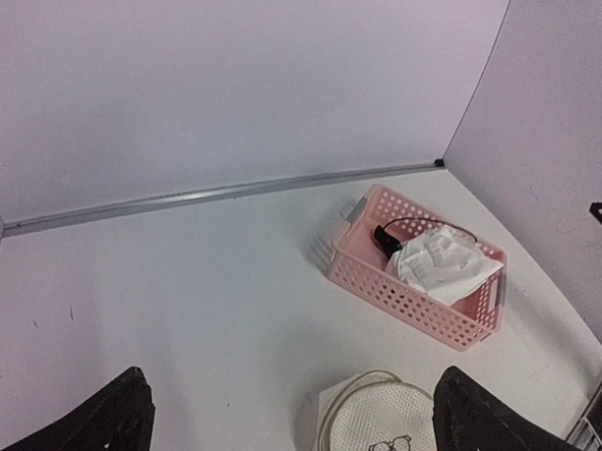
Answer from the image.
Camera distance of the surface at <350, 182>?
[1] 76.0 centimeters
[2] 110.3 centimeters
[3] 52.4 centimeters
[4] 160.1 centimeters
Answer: 1
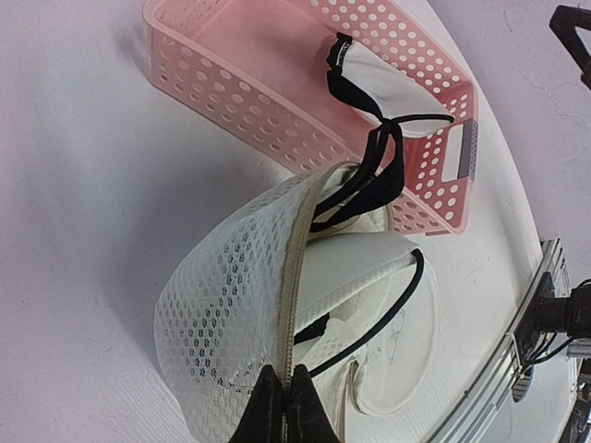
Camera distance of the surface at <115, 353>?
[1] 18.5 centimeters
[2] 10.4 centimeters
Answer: 1
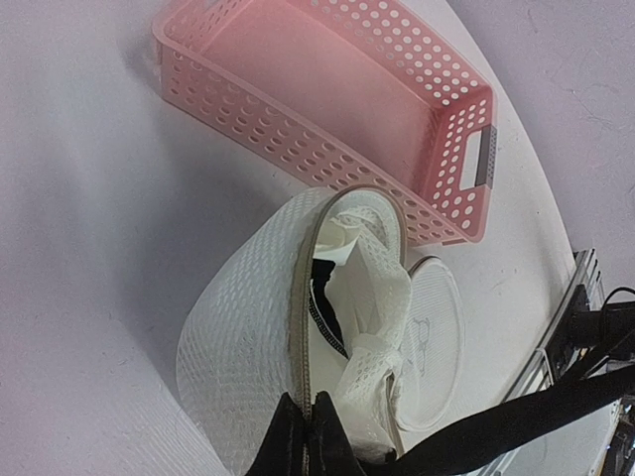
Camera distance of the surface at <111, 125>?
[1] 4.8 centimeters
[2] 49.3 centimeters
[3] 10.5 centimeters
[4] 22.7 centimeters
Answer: 4
